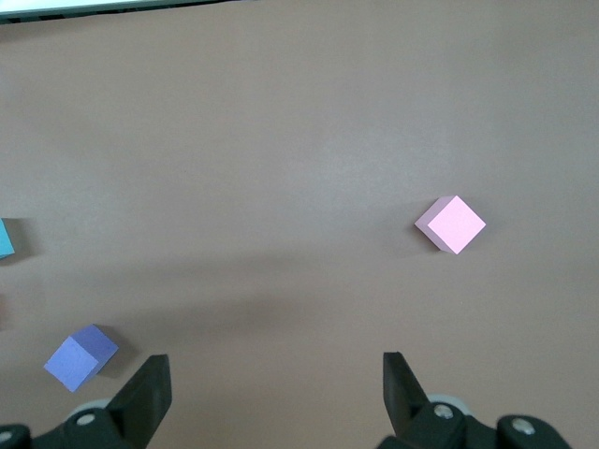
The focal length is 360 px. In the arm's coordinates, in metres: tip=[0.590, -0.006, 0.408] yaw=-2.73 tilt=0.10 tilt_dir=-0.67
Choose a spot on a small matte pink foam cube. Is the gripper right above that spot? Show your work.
Small matte pink foam cube: pixel (450, 224)
Spot straight below the gripper: (305, 256)
Error right in the image: about 0.210 m
Error up in the image: about 0.050 m
Image right, in the arm's axes = (cos(yaw), sin(yaw)) = (cos(-2.73), sin(-2.73)) = (-0.916, -0.400)
Image up, in the arm's axes = (-sin(yaw), cos(yaw)) = (0.400, -0.916)
Move = error right * image right + error up * image up = 0.210 * (-0.916, -0.400) + 0.050 * (0.400, -0.916) = (-0.172, -0.130) m
Target = tip + move = (0.590, -0.006) + (-0.172, -0.130) = (0.418, -0.136) m
Length of the move = sqrt((-0.172)^2 + (-0.130)^2) = 0.216 m
Lined up (within 0.02 m)? 0.216 >= 0.02, so no
